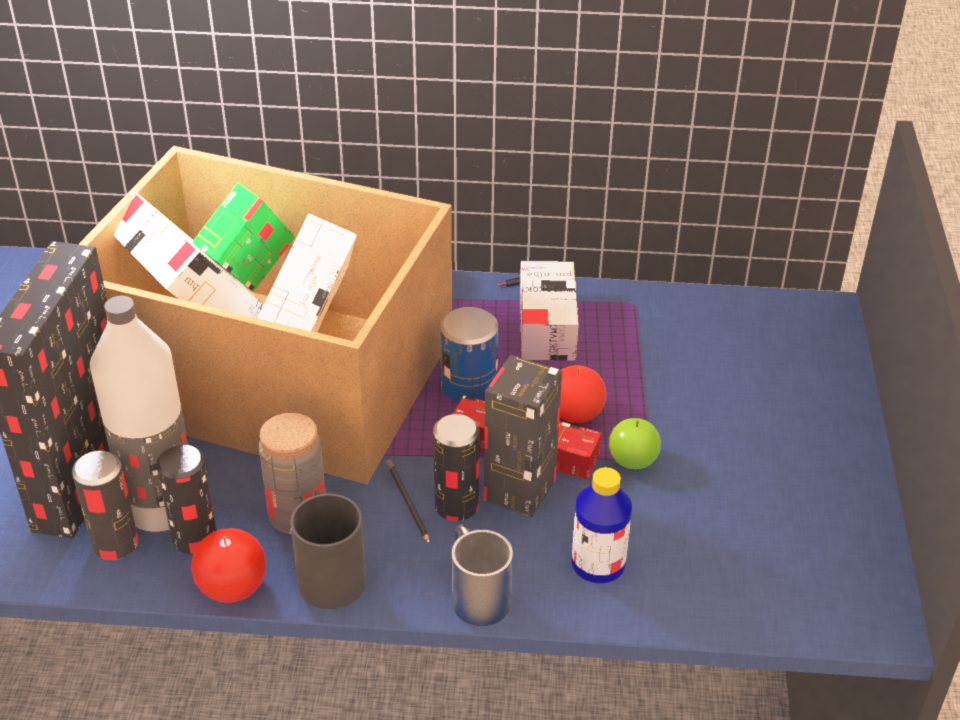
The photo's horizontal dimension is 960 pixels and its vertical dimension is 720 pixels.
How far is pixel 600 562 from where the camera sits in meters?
1.57

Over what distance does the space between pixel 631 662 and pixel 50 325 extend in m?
1.30

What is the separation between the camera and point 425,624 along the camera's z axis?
1.54 metres

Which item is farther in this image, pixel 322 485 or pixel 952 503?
pixel 322 485

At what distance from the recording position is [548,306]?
1864 millimetres

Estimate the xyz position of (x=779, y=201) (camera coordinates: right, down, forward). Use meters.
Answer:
(0.458, -0.243, 2.120)

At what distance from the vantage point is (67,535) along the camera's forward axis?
1.63 metres

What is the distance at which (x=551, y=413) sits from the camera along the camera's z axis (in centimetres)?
160.5

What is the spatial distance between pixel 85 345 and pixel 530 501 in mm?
550

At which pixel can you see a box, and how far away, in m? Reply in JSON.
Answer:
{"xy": [521, 434], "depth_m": 1.584}

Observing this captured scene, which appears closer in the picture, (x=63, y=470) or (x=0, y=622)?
(x=63, y=470)

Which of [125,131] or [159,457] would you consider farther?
[125,131]

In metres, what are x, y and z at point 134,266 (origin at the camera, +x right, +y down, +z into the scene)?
(-0.455, -0.123, 1.823)

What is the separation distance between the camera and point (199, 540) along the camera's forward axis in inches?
63.11

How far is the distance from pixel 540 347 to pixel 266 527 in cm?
45.2

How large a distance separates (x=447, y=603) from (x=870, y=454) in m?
0.58

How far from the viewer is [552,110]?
2.05 meters

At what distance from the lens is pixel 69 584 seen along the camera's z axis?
5.197ft
